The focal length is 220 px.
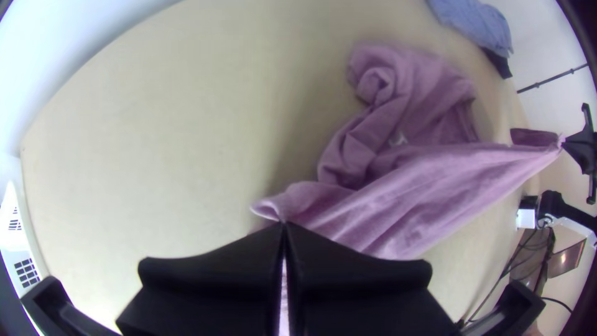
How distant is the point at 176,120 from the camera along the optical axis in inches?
8.15

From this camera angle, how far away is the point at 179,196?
20.2 centimetres

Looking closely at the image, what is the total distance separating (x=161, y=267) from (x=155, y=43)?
0.294 m

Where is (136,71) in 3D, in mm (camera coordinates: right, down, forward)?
(-187, -128, 204)

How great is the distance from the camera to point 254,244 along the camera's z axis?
0.069 m

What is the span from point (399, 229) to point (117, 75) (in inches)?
15.08

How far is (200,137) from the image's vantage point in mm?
209

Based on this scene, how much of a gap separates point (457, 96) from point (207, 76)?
13.75 inches

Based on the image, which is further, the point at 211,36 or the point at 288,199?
the point at 211,36

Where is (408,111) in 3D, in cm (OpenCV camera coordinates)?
(15.3, -7.4, 22.2)

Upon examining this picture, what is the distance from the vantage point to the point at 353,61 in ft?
0.739

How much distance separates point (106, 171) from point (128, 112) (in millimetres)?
76

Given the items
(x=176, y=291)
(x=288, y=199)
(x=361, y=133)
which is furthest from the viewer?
(x=361, y=133)

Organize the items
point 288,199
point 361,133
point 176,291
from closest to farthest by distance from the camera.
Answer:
1. point 176,291
2. point 288,199
3. point 361,133

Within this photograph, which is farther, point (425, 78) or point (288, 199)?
point (425, 78)

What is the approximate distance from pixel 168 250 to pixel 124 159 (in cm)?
11.5

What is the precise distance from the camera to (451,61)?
0.869 feet

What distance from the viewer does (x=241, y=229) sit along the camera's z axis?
207 millimetres

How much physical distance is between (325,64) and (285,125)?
0.095 meters

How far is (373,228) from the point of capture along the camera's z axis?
7.08 inches

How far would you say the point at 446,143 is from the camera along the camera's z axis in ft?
0.761

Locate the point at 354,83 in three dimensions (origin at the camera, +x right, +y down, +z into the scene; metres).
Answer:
(0.085, -0.107, 0.231)
